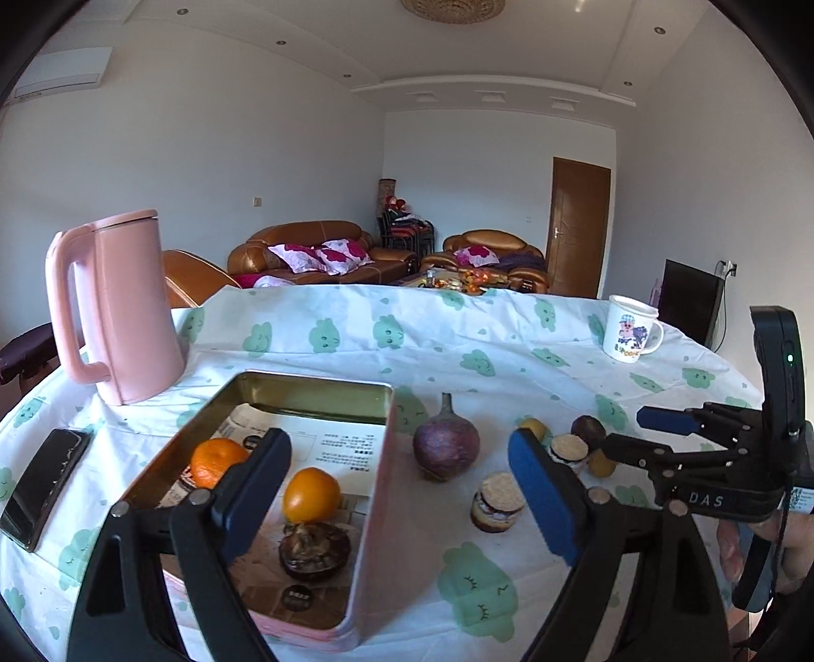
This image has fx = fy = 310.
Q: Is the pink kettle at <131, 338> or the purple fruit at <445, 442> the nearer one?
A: That's the purple fruit.
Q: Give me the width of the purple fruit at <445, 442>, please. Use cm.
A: It's about 4.7 cm across.
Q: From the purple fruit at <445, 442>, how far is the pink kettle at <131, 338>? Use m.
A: That's roughly 0.343 m.
